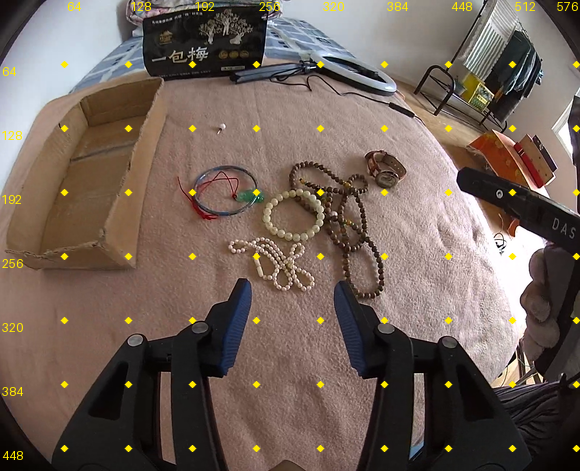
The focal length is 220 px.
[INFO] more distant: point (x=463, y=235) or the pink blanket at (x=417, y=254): point (x=463, y=235)
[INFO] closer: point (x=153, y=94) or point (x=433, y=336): point (x=433, y=336)
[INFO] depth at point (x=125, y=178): 0.137 meters
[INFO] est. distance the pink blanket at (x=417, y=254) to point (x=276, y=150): 0.221 meters
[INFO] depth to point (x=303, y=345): 0.174 meters
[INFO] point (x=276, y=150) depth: 0.273 meters
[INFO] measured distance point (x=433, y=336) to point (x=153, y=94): 0.488 meters
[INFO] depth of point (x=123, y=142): 0.226 meters
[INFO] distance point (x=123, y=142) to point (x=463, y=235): 0.532 meters
